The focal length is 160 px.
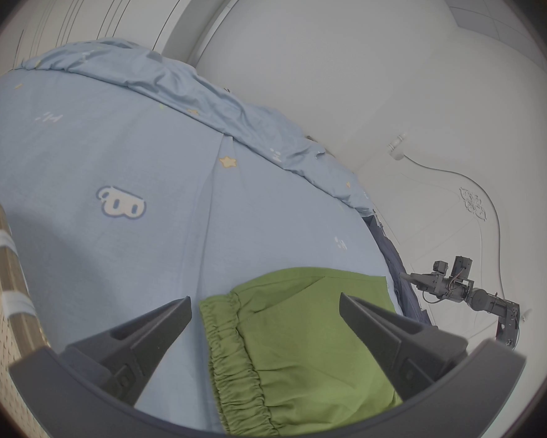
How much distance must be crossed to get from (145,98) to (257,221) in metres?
0.366

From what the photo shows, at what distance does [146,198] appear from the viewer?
0.137m

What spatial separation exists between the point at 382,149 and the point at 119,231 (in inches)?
62.15

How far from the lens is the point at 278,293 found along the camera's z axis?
16.0cm

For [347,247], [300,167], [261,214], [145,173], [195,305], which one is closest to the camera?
[195,305]

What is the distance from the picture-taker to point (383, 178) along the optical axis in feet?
3.414

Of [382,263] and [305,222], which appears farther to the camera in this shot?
[382,263]

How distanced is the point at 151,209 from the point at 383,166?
1.387 m

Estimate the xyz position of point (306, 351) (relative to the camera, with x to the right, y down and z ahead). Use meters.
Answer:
(0.035, 0.132, 0.132)

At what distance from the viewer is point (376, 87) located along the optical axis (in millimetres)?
1110

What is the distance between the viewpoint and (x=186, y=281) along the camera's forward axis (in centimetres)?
11.9

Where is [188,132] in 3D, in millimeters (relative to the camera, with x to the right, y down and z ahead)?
(-156, -159, 252)

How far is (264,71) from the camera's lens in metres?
0.969

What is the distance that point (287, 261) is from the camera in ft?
0.710

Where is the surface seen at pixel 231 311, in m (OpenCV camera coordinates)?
(-0.033, 0.076, 0.117)

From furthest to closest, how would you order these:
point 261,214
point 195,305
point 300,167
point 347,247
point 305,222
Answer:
point 300,167 → point 347,247 → point 305,222 → point 261,214 → point 195,305

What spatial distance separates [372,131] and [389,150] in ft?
1.236

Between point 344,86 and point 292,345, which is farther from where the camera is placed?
point 344,86

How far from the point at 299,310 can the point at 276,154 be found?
1.207ft

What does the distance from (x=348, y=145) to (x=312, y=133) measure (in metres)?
0.417

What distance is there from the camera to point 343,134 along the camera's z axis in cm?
147.5

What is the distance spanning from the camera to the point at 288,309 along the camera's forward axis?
15.3 cm

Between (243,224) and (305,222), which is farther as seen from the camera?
(305,222)
